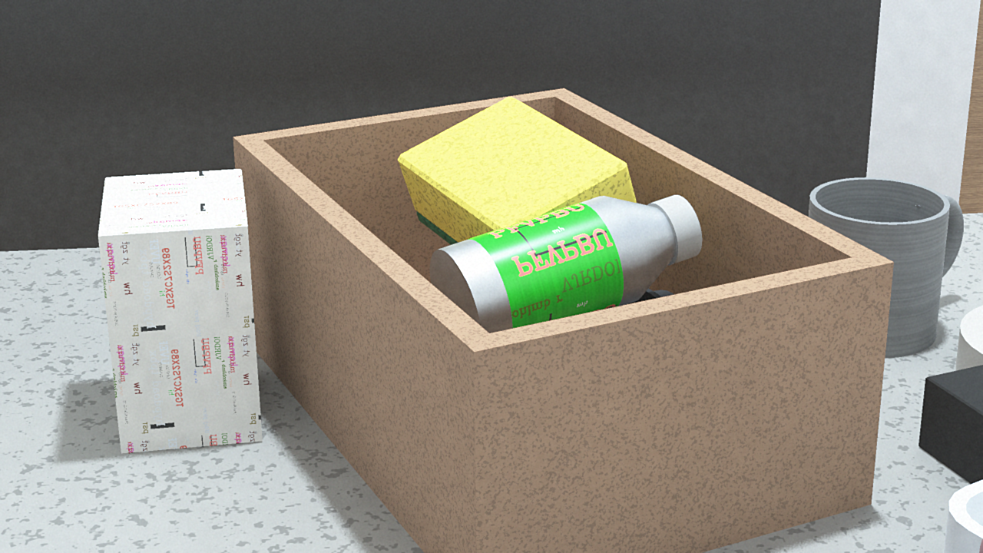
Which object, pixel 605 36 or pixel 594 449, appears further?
pixel 605 36

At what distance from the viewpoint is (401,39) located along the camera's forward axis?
137.1 centimetres

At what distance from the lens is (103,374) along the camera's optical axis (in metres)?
0.892

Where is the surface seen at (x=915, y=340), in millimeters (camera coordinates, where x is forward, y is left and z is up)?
(904, -231, -35)

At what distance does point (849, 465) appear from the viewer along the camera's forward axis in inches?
29.34

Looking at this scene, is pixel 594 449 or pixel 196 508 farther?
pixel 196 508

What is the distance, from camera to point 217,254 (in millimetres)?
778

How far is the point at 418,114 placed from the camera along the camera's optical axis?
0.917m

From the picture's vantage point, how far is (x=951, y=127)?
235.2 centimetres

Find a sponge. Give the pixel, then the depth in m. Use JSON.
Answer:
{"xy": [506, 172], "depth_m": 0.805}

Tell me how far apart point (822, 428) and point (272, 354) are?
30.8 centimetres

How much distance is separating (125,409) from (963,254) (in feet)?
1.760

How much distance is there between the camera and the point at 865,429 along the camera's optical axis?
0.742 m

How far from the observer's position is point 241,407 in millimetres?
810

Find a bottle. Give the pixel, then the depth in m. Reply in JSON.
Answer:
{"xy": [566, 261], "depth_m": 0.719}

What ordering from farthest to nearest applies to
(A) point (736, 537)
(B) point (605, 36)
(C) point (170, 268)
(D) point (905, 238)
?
(B) point (605, 36) > (D) point (905, 238) > (C) point (170, 268) > (A) point (736, 537)

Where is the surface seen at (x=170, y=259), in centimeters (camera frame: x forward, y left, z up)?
(77.5, 15.0, 0.8)

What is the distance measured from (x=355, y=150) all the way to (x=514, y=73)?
0.507 metres

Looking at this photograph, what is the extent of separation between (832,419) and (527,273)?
15.0cm
